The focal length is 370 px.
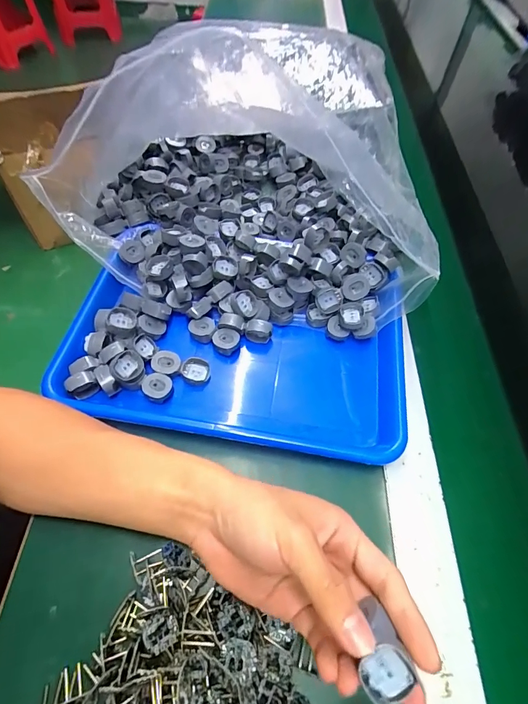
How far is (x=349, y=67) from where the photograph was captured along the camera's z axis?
0.537 meters

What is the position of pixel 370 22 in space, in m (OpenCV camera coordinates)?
(0.301, -0.933, 1.049)

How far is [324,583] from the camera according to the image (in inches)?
7.44

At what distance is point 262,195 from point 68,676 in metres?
0.534

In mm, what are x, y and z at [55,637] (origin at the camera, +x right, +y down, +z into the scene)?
(-150, 205, 266)

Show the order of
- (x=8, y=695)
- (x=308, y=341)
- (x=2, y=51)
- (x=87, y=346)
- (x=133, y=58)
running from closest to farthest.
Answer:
(x=8, y=695) < (x=133, y=58) < (x=87, y=346) < (x=308, y=341) < (x=2, y=51)

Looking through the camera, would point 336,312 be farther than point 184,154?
No

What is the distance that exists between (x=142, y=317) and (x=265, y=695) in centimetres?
32.1

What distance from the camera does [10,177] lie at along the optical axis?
1.104 metres

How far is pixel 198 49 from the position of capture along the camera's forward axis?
46.6cm

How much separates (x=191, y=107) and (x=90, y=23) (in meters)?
2.237

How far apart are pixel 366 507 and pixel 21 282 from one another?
5.533 feet

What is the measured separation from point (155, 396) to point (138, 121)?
0.285 metres

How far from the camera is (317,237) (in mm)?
397

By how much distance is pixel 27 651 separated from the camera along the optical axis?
26.1 centimetres

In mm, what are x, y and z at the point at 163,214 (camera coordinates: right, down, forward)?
(-119, -163, 442)

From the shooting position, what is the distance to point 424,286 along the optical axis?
0.350 metres

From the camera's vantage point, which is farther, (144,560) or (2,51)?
(2,51)

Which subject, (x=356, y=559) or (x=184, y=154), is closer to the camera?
(x=356, y=559)

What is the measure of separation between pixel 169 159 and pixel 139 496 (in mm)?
438

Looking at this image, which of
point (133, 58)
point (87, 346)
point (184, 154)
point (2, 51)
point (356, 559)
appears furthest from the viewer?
point (2, 51)

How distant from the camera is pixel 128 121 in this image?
0.385 meters

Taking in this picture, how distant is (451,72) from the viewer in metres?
1.184
